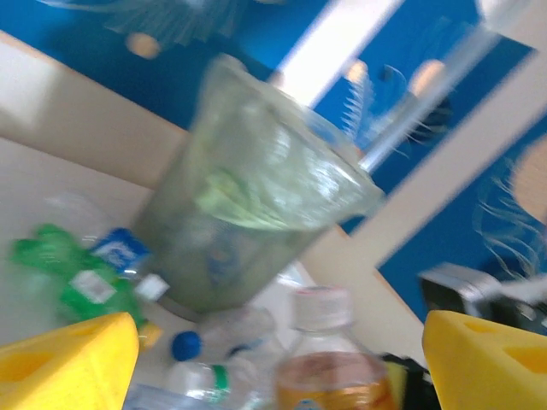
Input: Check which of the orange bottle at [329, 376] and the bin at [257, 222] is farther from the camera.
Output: bin
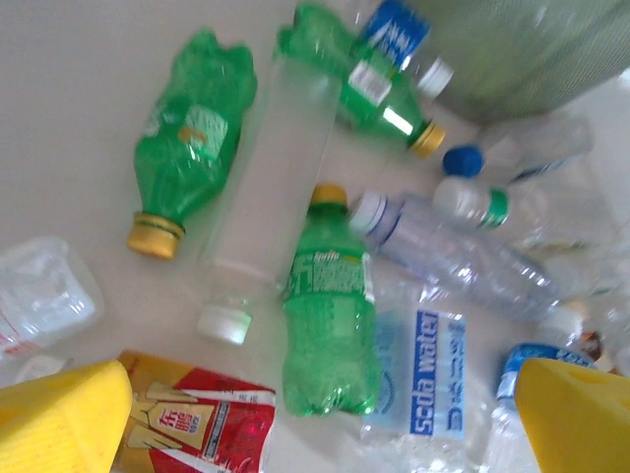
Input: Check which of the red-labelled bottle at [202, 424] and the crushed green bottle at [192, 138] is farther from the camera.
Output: crushed green bottle
